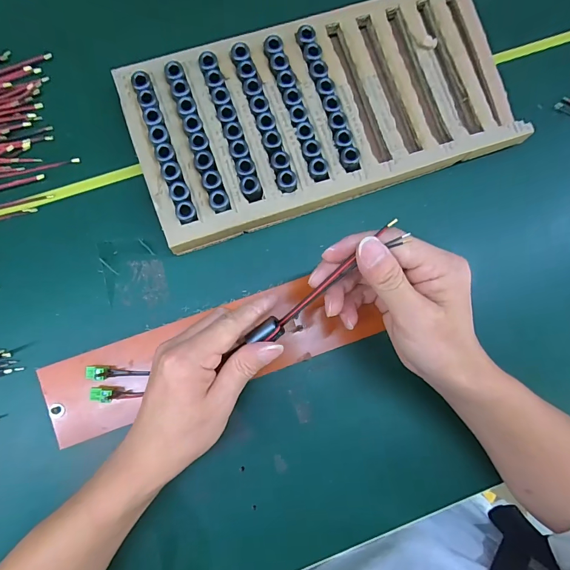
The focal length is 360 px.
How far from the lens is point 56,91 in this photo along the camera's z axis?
1.181 ft

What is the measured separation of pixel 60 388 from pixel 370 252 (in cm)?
28.0

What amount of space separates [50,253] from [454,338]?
0.35 metres

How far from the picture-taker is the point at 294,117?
346 mm

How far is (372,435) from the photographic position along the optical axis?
12.98 inches

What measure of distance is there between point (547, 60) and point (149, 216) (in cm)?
44.5

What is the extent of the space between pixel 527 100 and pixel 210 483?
50.0 cm

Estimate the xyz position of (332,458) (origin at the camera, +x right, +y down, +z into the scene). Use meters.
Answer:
(0.043, 0.159, 0.321)

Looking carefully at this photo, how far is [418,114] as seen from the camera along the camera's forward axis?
0.37 metres

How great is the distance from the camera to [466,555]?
0.29 m

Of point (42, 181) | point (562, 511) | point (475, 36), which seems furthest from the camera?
point (475, 36)

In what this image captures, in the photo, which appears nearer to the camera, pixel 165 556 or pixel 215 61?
pixel 165 556

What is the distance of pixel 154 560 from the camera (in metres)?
0.29

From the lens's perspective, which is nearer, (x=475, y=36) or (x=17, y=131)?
(x=17, y=131)

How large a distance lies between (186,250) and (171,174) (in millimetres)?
66

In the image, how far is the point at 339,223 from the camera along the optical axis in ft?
1.23

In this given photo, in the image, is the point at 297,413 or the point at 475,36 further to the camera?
the point at 475,36

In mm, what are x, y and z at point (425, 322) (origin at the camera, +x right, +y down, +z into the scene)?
(92, 26, 240)

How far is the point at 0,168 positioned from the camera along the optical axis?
1.108 feet

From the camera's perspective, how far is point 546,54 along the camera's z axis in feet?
1.37

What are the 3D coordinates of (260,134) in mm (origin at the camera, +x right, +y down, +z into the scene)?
(-22, -132, 338)

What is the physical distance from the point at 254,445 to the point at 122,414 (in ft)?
0.39

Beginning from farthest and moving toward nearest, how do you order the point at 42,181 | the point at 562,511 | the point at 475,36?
the point at 475,36 → the point at 42,181 → the point at 562,511
